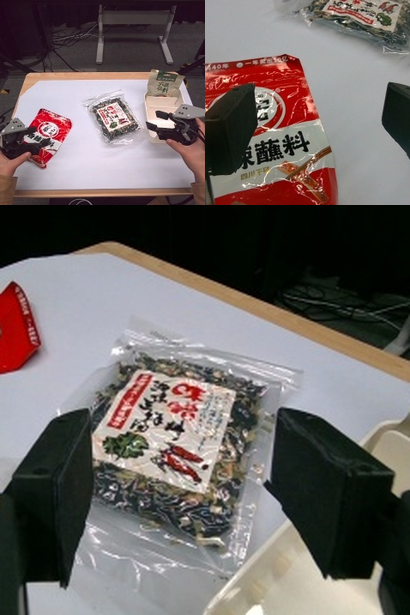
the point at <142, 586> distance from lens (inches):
9.0
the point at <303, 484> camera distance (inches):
3.4
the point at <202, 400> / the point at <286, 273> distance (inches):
69.3
